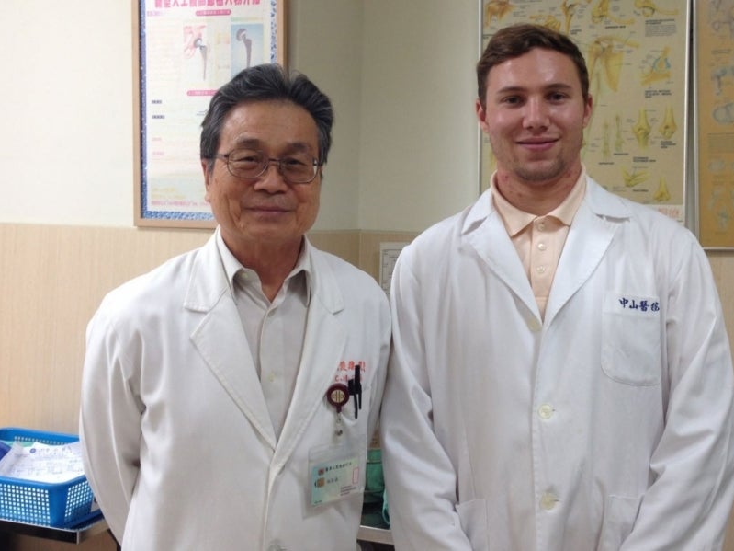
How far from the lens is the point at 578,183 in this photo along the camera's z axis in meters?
1.77

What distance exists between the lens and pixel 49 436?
293 centimetres

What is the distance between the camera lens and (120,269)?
289 cm

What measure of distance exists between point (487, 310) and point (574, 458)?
345 mm

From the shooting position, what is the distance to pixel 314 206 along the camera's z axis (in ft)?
5.28

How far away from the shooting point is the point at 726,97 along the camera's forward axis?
8.09 feet

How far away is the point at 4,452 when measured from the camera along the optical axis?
262 cm

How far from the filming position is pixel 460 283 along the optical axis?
177 centimetres

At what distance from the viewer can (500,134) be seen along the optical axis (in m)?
1.70

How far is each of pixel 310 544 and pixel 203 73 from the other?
1643 mm

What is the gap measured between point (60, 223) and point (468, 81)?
1516 mm

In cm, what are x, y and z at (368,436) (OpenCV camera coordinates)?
(0, 33, 172)

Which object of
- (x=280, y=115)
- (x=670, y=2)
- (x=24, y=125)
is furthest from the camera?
(x=24, y=125)

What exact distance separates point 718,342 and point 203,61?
70.9 inches

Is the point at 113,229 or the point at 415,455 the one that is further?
the point at 113,229

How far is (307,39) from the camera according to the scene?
2.62 metres

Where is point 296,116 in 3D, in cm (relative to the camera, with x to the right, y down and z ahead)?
(-13, -30, 157)

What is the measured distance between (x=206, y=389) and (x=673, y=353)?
903 mm

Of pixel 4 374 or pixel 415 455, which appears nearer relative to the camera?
pixel 415 455

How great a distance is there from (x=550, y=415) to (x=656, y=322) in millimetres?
281

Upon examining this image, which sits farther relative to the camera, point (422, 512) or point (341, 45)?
point (341, 45)

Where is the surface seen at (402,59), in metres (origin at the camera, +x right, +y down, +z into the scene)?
(0.13, -0.76, 2.92)

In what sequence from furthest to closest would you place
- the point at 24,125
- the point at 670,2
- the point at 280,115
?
1. the point at 24,125
2. the point at 670,2
3. the point at 280,115
